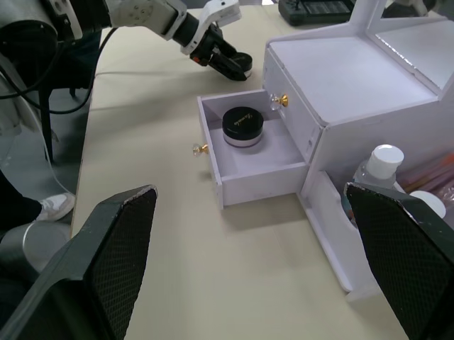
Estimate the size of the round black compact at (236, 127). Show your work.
Actual size ~ 4.8 cm
Opposite edges: (223, 127), (262, 127)
Apparent size = 262 - 223 = 39 px
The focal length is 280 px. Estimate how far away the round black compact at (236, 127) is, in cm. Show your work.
Distance = focal length * actual size / apparent size = 280 * 4.8 / 39 = 34.5 cm
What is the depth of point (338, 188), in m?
0.28
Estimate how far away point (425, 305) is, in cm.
6.4
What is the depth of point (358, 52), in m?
0.32
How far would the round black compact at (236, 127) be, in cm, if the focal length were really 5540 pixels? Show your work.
Distance = focal length * actual size / apparent size = 5540 * 4.8 / 39 = 681.8 cm
